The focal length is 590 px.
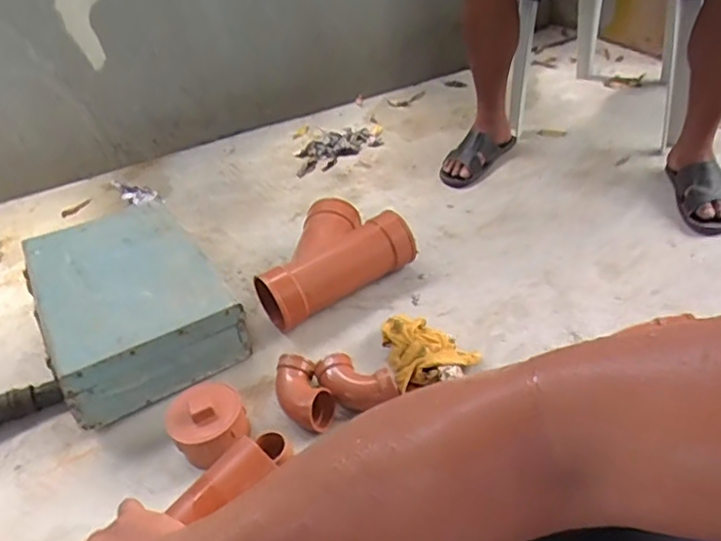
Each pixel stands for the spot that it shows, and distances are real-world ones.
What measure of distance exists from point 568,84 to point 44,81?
1.437 m

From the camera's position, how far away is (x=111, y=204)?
151.5 centimetres

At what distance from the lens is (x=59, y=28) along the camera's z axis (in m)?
1.649

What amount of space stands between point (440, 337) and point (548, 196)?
16.60 inches

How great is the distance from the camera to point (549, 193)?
3.875 ft

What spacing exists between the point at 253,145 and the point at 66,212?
20.59 inches

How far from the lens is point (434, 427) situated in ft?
0.931

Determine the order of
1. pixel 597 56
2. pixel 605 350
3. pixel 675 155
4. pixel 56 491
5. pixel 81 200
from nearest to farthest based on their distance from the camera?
pixel 605 350, pixel 56 491, pixel 675 155, pixel 597 56, pixel 81 200

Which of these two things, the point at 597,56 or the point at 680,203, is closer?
the point at 680,203

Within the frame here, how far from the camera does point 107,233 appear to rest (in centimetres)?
121.0

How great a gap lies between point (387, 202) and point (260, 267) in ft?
1.094

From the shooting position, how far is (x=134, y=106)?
1.830 metres

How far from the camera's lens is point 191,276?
1.037 metres

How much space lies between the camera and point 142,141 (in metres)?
1.896

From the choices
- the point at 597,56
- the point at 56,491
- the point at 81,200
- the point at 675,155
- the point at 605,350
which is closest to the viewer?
the point at 605,350

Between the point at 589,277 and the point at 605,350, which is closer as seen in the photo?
the point at 605,350

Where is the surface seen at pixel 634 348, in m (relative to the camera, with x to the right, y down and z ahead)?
(0.119, 0.034, 0.258)

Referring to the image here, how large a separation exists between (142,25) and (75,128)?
373mm

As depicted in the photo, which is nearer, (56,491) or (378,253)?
(56,491)

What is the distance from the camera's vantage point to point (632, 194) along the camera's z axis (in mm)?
1107

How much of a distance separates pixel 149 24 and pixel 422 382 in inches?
53.84

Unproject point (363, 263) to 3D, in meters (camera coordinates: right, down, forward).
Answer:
(0.007, -0.014, 1.122)

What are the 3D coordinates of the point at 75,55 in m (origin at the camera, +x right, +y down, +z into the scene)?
(-0.819, -0.617, 1.697)
